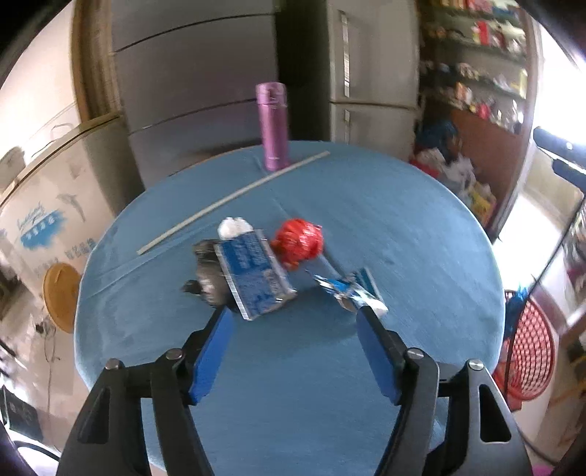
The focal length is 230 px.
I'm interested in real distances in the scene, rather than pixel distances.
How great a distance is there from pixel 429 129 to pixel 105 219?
2.09m

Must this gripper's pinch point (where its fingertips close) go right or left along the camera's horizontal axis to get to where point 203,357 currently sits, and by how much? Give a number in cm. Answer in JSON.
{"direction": "left", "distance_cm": 3.4}

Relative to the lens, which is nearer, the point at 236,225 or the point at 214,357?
the point at 214,357

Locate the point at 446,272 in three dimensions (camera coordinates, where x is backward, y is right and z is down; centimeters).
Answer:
(-28.5, 23.5, 3.2)

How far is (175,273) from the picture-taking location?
0.31 m

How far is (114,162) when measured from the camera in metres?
0.79

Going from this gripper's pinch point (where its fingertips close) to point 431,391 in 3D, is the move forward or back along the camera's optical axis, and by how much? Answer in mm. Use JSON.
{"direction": "back", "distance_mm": 80}

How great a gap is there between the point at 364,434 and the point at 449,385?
15.5cm

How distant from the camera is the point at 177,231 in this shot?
387 mm

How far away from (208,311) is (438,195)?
0.54 m

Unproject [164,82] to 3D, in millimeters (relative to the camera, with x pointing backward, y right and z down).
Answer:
(-500, -429, -563)

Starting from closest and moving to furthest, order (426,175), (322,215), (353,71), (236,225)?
(236,225) < (322,215) < (426,175) < (353,71)

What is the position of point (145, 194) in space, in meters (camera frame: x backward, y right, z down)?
(-0.532, -0.422, -0.162)

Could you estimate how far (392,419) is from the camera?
0.16 meters

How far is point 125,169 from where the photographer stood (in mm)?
905

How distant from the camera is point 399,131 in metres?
0.95

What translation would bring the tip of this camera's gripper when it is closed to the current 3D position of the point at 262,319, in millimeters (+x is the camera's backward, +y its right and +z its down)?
(-125, -35, 45)

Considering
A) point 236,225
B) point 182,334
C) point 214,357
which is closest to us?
point 214,357

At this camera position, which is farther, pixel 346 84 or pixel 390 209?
pixel 346 84

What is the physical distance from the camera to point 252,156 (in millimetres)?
645

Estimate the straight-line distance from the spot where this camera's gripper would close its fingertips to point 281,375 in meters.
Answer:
0.12

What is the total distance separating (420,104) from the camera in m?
1.24

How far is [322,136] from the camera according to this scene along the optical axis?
1.00m

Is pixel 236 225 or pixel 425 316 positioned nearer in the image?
pixel 425 316

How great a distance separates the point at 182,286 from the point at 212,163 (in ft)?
1.59

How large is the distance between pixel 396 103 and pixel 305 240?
3.364 ft

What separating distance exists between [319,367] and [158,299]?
0.24 meters
